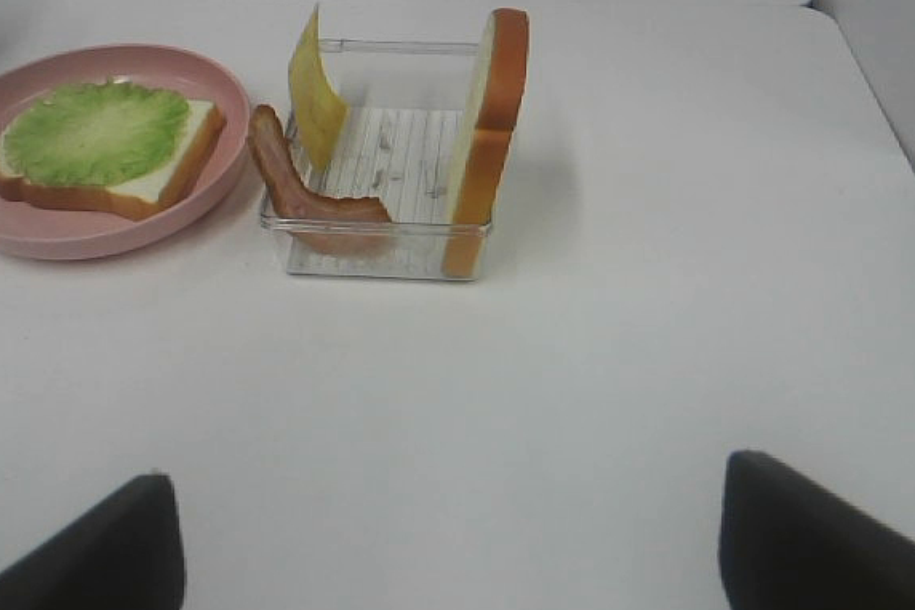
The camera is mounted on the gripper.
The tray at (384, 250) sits 34.5 centimeters from the gripper's fingertips.
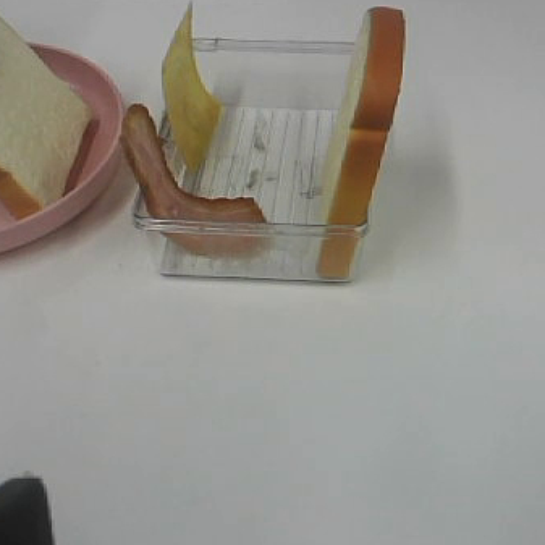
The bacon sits 35.5 centimeters from the gripper's fingertips.
